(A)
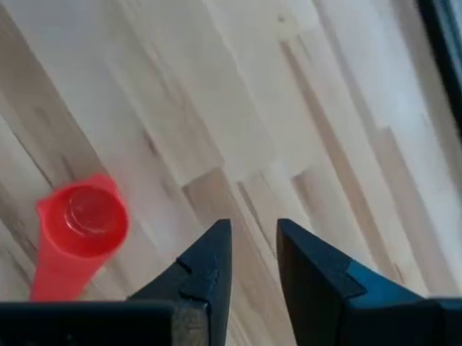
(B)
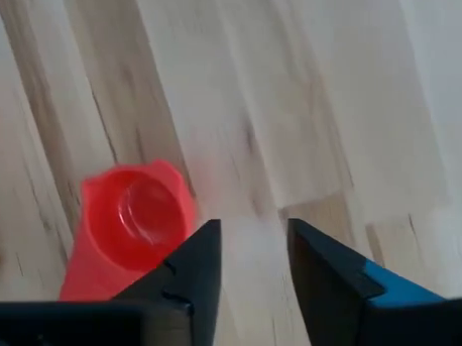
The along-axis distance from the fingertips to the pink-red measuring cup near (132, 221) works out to 7.7cm.
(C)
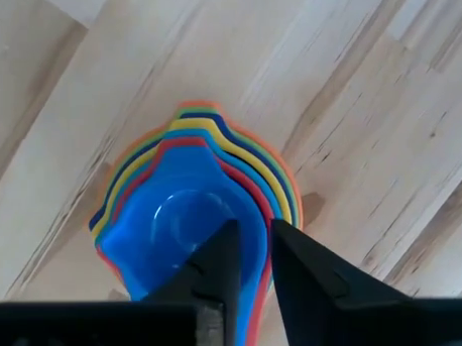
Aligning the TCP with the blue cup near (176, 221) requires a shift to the left.
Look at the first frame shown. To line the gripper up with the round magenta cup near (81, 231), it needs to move 12.6cm left.
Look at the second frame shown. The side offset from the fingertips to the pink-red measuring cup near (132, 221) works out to 6.7cm left.
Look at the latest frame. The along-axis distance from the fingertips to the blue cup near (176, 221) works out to 1.2cm.
